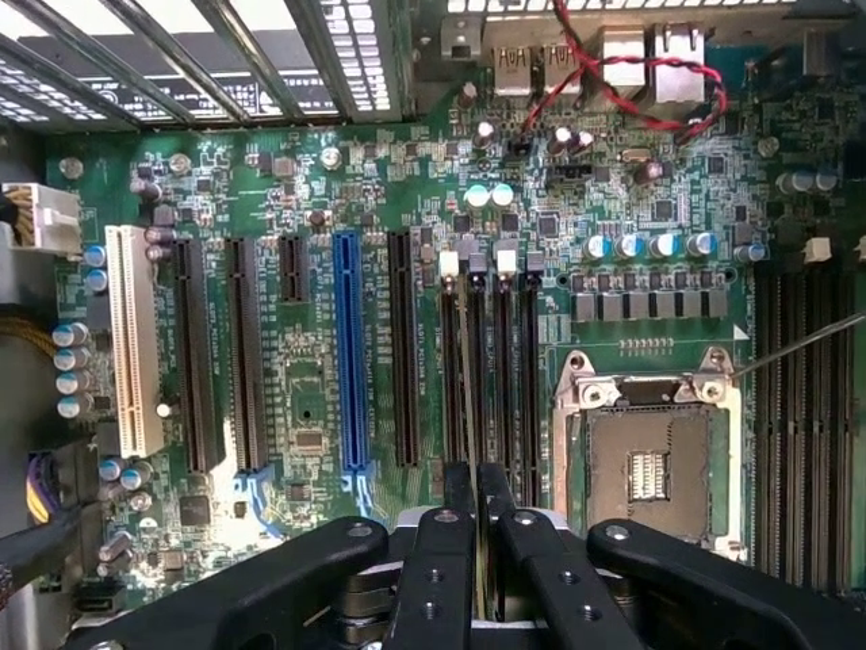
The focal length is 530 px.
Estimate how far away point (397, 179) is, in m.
0.207
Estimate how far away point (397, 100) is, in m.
0.186
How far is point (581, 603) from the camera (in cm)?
7.8
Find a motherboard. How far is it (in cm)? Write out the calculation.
Pixel: (326, 314)
Opposite edges: (84, 344), (760, 309)
Apparent size = sqrt((760 - 84)**2 + (344 - 309)**2) = 677 px
Actual size ~ 26.9 cm
Depth = focal length * actual size / apparent size = 530 * 26.9 / 677 = 21.1 cm
